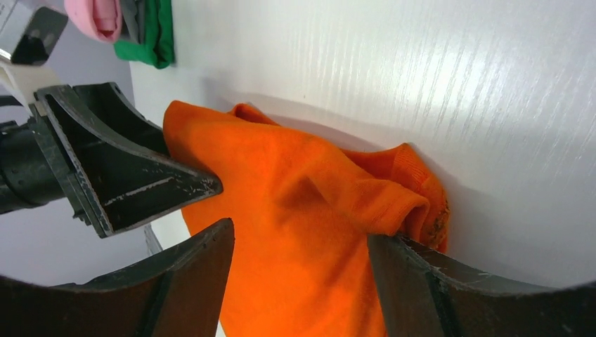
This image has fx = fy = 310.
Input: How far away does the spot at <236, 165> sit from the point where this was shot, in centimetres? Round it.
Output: roughly 20 cm
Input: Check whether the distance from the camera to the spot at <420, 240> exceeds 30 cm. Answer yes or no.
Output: no
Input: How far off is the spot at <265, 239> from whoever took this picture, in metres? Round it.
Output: roughly 0.20 m
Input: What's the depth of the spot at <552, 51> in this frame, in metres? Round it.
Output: roughly 0.09 m
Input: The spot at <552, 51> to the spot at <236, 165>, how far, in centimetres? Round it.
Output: roughly 17 cm
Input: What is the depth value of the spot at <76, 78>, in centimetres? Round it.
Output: roughly 56 cm
